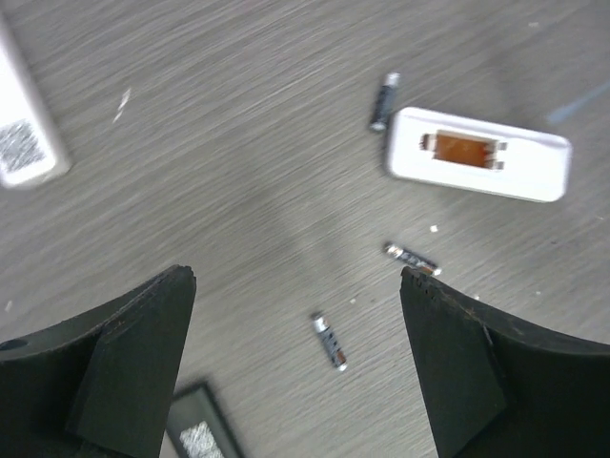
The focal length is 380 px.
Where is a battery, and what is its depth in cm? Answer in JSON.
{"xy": [322, 328], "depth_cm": 26.5}
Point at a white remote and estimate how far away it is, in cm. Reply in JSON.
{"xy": [32, 150], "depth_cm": 23.5}
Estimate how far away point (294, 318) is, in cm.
27.0
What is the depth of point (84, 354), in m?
0.074
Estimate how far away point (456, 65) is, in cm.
27.6
